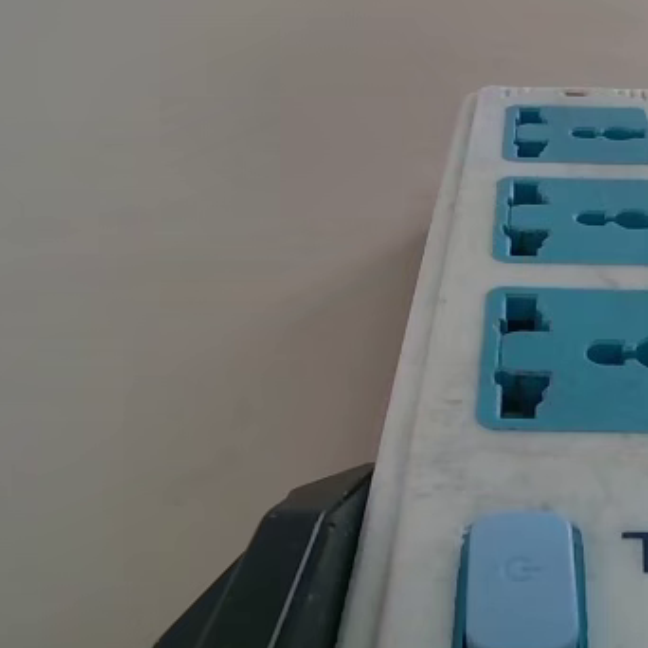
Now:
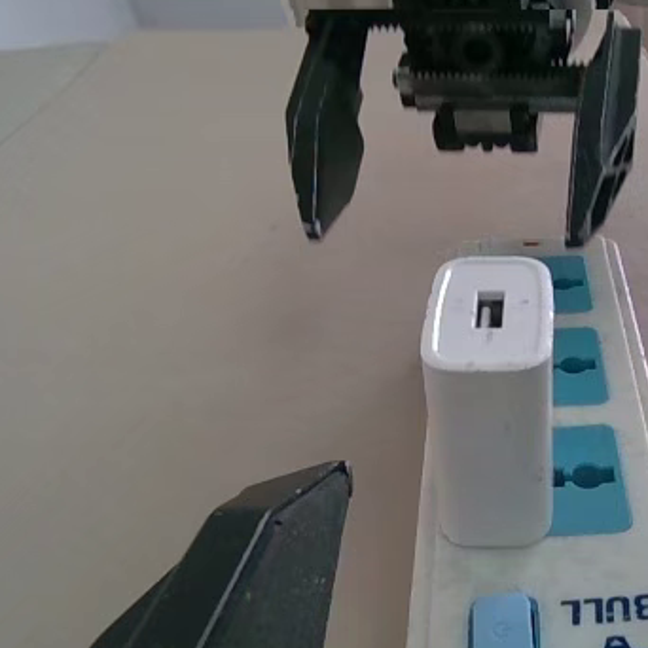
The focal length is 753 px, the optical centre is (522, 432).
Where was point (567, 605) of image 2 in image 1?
[633, 539]
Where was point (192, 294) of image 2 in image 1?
[121, 145]
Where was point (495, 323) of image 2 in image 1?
moved
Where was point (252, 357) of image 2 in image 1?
[187, 217]
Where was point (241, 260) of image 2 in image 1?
[192, 116]
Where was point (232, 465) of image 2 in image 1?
[133, 338]
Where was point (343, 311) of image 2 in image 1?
[314, 179]
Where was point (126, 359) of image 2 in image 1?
[16, 205]
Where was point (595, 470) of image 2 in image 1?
out of view
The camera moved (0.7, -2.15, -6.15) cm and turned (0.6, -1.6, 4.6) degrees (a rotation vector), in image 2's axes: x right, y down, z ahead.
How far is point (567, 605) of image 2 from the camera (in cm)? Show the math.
Same point in image 1: (633, 539)
Lens distortion: small
Corrected for the turn = (633, 539) rotated by (-0.6, 1.6, -4.6) degrees = (663, 537)
Parallax in x = 663 - 567 = 96 px
Pixels from centre = 663 - 522 = 141 px
Depth = (focal length * move right - pixels from centre * move ahead) / parallax = (753 * 0.7 - 141 * (-6.15)) / 96 = (527.1 - (-867.15)) / 96 = 1394.25 / 96 = 14.5 cm
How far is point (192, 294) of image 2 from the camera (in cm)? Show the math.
Same point in image 1: (121, 145)
Lens distortion: small
Corrected for the turn = (121, 145) rotated by (-0.6, 1.6, -4.6) degrees = (128, 190)
Parallax in y = 190 - 294 = -104 px
Pixels from centre = 190 - 432 = -242 px
Depth = (focal length * move down - pixels from centre * move ahead) / parallax = (753 * (-2.15) - (-242) * (-6.15)) / (-104) = (-1618.95 - 1488.3) / (-104) = -3107.25 / (-104) = 29.9 cm
